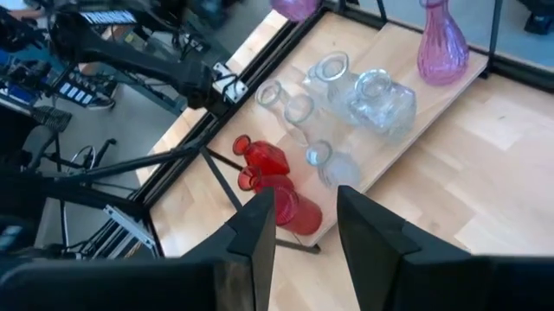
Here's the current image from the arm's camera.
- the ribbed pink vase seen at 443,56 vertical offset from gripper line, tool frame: up: 4.7 cm
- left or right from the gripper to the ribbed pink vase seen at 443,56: right
